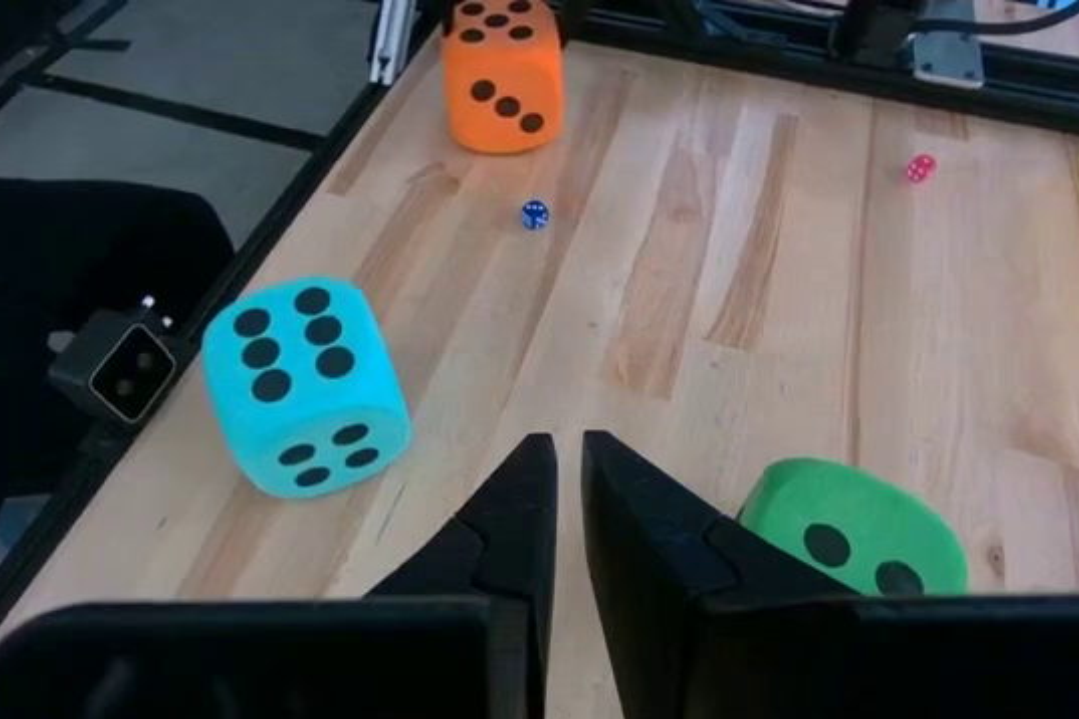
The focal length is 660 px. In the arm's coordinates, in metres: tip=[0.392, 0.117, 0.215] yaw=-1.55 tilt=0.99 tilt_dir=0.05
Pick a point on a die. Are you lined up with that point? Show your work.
Die: at (302, 378)
Going straight down, the gripper lands at: (569, 691)
Error right in the image ~ -0.113 m
Error up in the image ~ 0.111 m
Image right, in the arm's axes = (cos(yaw), sin(yaw)) = (cos(-1.55), sin(-1.55)) = (0.021, -1.000)
Image up, in the arm's axes = (-sin(yaw), cos(yaw)) = (1.000, 0.021)
Move = error right * image right + error up * image up = -0.113 * (0.021, -1.000) + 0.111 * (1.000, 0.021) = (0.109, 0.115) m
Goal = tip + move = (0.392, 0.117) + (0.109, 0.115) = (0.501, 0.232) m
Distance to move = sqrt(0.109**2 + 0.115**2) = 0.158 m
Lined up (within 0.02 m)? 0.158 >= 0.02, so no
